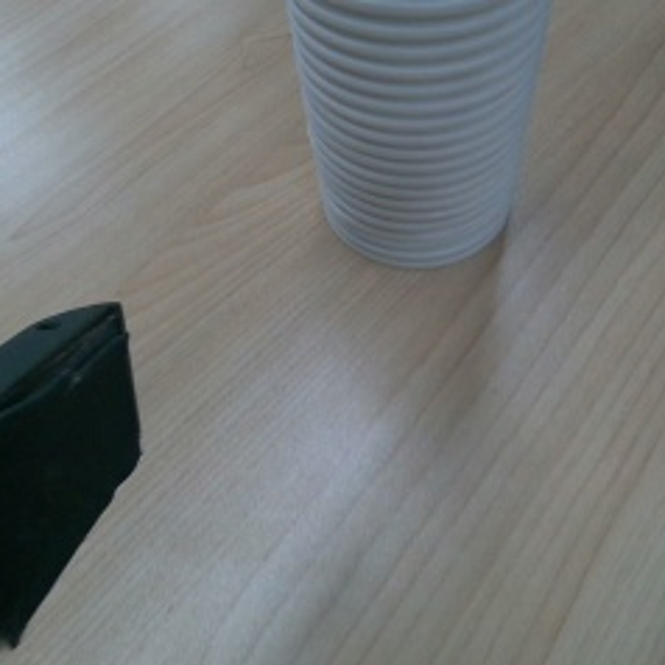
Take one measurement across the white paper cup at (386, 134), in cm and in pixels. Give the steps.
Actual span ≈ 6.5 cm
Edge pixels: (311, 134), (523, 134)
Span in the image = 523 - 311 = 212 px
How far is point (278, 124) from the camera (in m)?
0.258
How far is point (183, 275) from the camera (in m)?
0.221
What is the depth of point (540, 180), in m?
0.237
